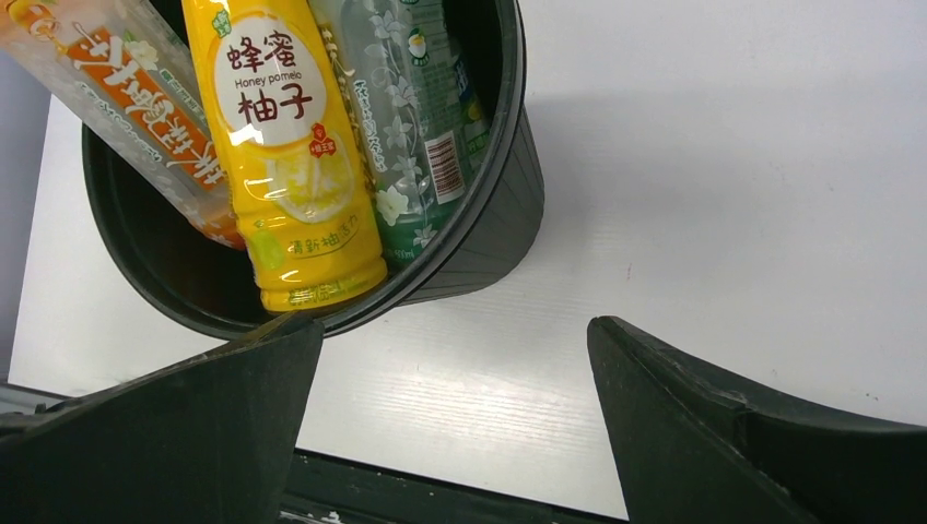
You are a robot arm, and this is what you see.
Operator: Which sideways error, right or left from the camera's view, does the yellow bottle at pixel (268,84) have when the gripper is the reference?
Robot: left
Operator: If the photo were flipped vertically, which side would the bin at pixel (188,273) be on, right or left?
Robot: left
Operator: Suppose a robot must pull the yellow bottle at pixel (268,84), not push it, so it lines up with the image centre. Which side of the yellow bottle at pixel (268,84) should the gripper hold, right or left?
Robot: right
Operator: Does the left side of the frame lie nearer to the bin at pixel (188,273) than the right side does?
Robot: yes
